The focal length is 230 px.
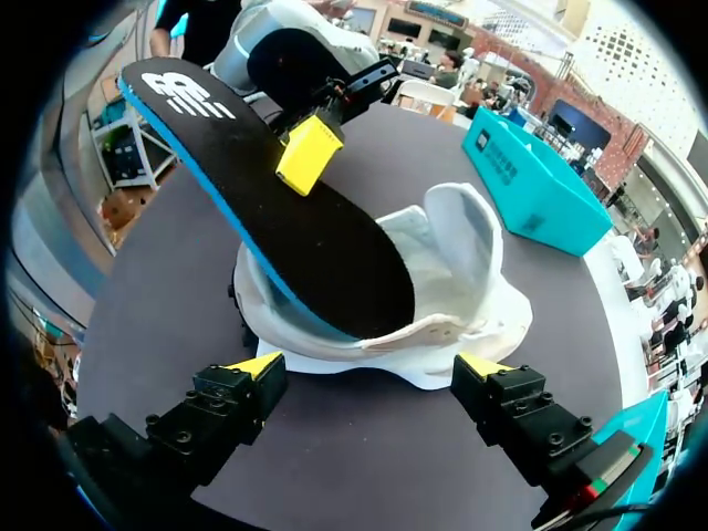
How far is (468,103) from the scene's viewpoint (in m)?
3.796

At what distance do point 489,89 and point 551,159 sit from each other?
16.571 feet

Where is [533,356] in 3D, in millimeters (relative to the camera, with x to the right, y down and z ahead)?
(220, 114, 242)

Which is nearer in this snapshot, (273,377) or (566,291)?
(273,377)

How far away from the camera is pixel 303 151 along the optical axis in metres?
0.101

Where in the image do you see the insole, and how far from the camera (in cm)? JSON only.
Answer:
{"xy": [298, 232], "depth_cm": 9.6}

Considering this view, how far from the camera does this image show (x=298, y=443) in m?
0.151

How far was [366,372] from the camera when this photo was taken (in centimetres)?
20.0

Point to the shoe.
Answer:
[469, 239]

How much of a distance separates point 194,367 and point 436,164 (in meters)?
0.535

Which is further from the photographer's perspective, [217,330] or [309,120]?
[217,330]

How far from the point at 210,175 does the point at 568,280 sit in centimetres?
55.0

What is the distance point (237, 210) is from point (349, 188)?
290 millimetres

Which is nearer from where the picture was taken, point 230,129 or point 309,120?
point 230,129

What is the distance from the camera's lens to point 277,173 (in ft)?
0.311

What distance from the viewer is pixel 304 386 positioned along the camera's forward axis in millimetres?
181

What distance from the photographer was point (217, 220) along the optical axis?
0.841 feet

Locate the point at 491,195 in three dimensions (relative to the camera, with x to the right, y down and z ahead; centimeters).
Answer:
(25.9, -16.4, 43.1)

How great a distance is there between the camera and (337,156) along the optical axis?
1.272ft
